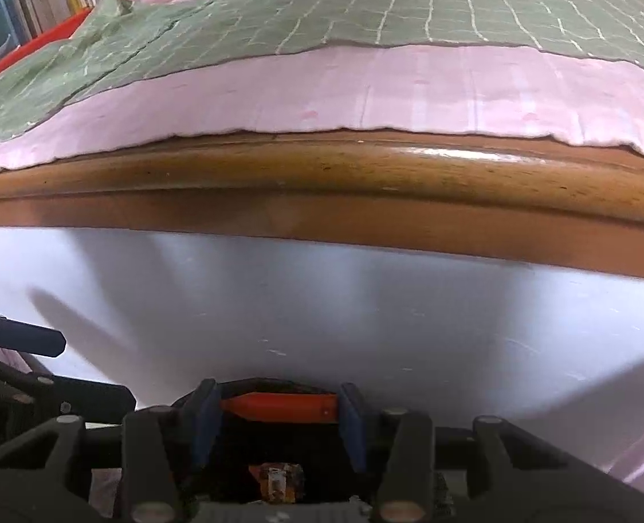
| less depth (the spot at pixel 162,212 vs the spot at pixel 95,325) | the spot at pixel 162,212 |
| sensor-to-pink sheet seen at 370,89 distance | 166 mm |
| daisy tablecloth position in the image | no daisy tablecloth visible |
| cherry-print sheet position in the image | not in the image |
